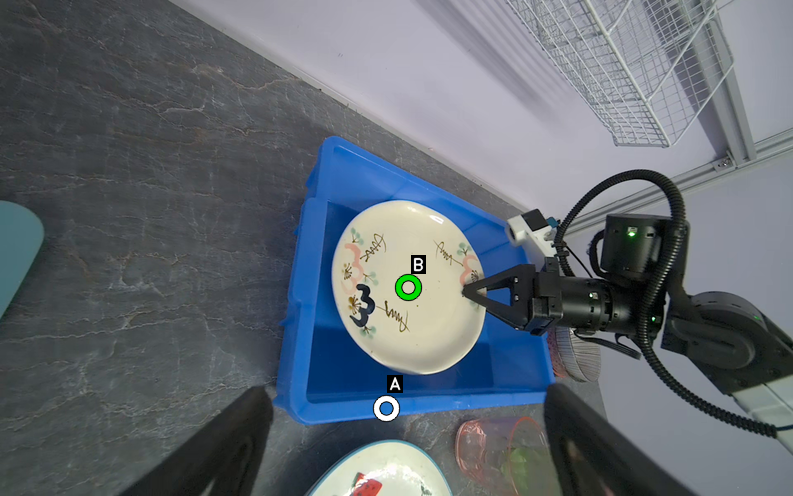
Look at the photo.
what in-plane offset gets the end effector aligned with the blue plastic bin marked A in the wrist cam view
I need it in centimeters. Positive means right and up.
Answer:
[-1.1, -13.1]
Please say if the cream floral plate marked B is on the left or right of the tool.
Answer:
right
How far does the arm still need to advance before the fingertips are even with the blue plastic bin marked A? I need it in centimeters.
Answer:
8.9
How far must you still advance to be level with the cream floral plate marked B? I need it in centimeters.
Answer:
22.9
